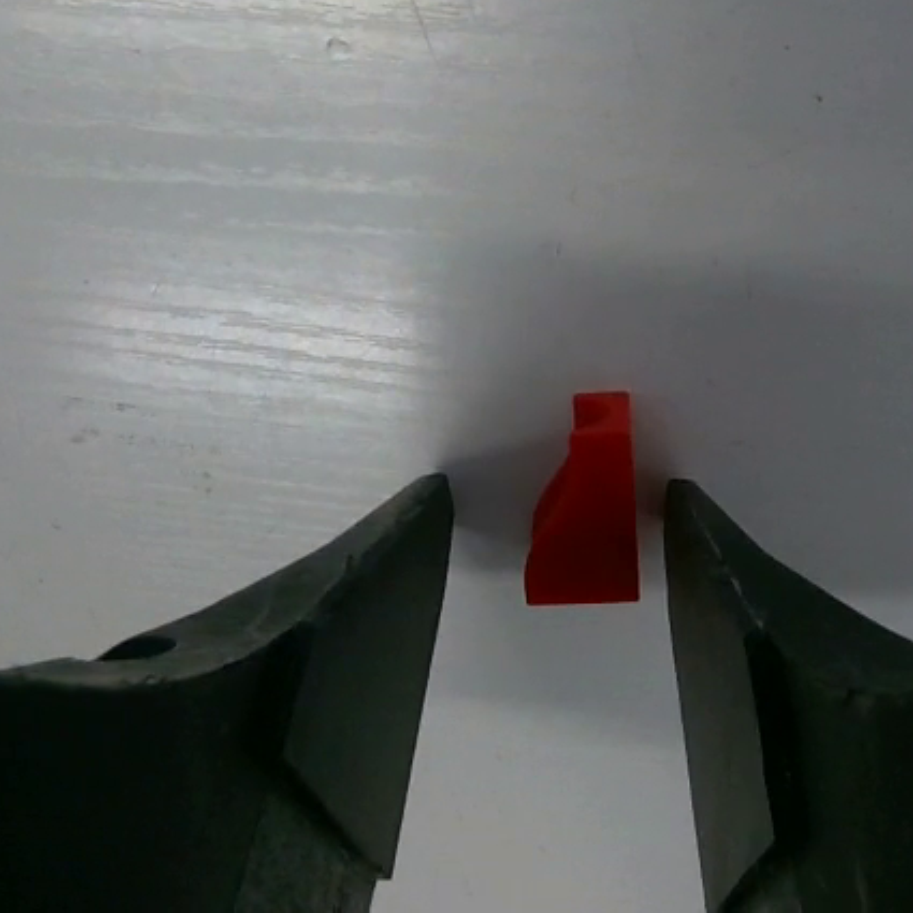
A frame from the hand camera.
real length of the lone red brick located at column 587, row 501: 0.03 m
